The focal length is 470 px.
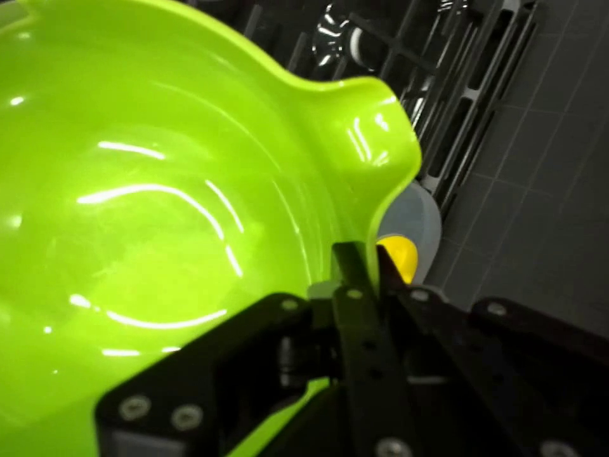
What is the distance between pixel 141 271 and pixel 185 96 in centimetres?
8.6

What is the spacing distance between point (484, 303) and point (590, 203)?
48.9 cm

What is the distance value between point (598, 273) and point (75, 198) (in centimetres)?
51.8

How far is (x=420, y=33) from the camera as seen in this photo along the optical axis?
57.8cm

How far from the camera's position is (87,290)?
21.6cm

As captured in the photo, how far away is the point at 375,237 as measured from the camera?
16.2 cm

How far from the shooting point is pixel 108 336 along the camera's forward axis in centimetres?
21.8

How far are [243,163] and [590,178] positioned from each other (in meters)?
0.479

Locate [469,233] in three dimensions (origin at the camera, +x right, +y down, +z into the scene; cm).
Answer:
(22.0, 0.6, 63.9)

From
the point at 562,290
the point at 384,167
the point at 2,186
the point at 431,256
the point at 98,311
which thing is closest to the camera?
the point at 384,167

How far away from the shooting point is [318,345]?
0.124 meters

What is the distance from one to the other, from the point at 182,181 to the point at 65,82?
0.210 feet

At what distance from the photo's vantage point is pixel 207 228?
224mm

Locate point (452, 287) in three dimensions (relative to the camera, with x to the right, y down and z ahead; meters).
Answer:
(0.199, 0.080, 0.639)

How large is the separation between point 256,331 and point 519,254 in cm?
54.6

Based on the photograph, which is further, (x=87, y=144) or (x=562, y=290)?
(x=562, y=290)

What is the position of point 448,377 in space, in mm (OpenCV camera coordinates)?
(30, 31, 98)

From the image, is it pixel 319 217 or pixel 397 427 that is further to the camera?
pixel 319 217

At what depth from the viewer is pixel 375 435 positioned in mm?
72

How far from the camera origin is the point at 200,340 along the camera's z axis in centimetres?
10.4

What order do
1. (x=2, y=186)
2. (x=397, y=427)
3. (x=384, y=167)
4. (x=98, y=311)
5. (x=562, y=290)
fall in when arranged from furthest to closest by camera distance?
(x=562, y=290), (x=98, y=311), (x=2, y=186), (x=384, y=167), (x=397, y=427)

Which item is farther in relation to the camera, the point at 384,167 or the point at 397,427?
the point at 384,167

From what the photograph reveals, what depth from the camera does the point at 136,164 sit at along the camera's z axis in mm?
214
